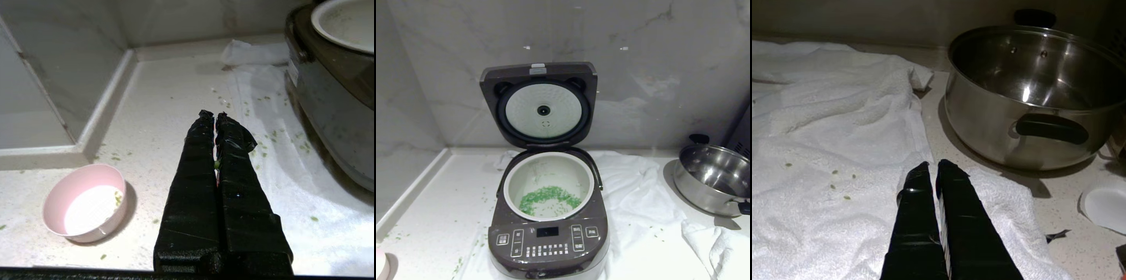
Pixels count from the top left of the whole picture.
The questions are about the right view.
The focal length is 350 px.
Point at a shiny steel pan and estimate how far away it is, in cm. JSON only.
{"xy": [1040, 93], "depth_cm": 57.6}
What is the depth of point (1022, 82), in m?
0.586
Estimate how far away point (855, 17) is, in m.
0.664
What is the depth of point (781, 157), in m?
0.468
